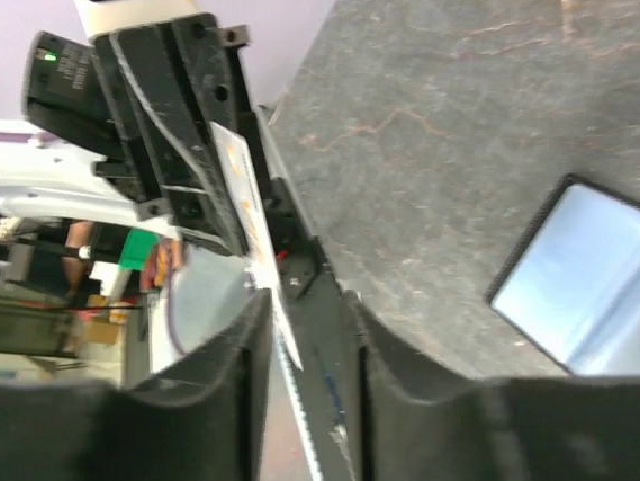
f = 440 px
> How far off is the spot at x=355, y=264 from whoever took this picture? Roughly is fine.
Roughly 46 cm from the viewpoint.
> What's the range from the camera to the spot at x=418, y=287? Roughly is fine.
Depth: 38 cm.
> Is the distance from the camera to the spot at x=327, y=61 greater than the distance to the spot at x=164, y=288?
nope
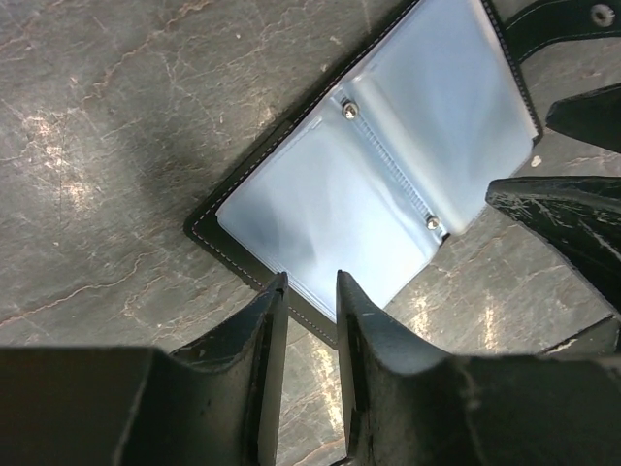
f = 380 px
> How far off is the spot at x=521, y=307 from whoever took this picture? Roughly is fine.
Roughly 25 cm from the viewpoint.
> What's the range from the camera to the spot at x=338, y=102? Roughly is fine.
Depth: 15 cm.
> Is the distance from the camera to the spot at x=264, y=193 greater than the distance to the spot at x=510, y=242?
nope
